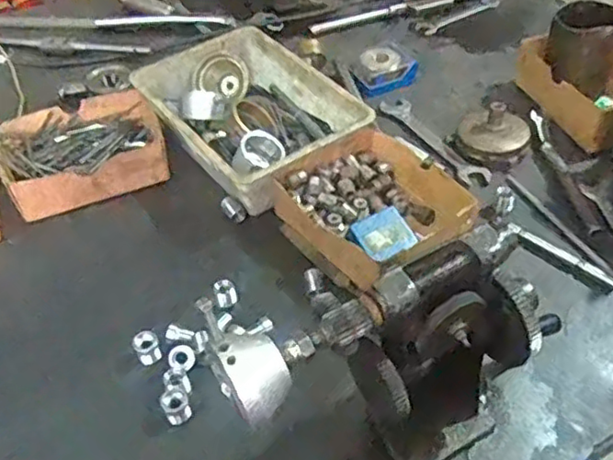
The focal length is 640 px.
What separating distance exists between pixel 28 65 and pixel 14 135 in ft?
0.775

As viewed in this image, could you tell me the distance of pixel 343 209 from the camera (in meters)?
0.636

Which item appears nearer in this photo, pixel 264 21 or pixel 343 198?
pixel 343 198

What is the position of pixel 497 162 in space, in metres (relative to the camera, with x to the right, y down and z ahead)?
(0.204, -0.072, 0.688)

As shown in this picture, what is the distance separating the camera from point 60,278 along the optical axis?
0.616 metres

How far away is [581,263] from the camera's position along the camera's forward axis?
1.946ft

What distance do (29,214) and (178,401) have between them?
0.292 m

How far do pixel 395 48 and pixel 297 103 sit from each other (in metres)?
0.172

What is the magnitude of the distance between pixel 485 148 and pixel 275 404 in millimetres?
462

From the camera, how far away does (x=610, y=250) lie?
0.608 m

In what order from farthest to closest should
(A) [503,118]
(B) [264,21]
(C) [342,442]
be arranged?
1. (B) [264,21]
2. (A) [503,118]
3. (C) [342,442]

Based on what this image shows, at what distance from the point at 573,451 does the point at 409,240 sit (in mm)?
218

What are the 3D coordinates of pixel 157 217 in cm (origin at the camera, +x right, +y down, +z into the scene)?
(-15.8, -1.3, 67.3)

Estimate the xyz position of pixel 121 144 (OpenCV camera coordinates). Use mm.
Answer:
(-207, -95, 709)

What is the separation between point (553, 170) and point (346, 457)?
0.389 m

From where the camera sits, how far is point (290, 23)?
920mm

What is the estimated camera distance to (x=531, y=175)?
2.227ft

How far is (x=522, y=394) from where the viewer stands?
1.675ft

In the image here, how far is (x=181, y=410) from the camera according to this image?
0.490 m

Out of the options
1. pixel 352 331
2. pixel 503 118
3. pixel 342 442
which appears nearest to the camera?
pixel 352 331

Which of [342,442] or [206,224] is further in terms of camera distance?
[206,224]

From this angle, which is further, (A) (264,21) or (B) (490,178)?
(A) (264,21)

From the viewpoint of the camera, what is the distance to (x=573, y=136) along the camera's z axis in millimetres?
726
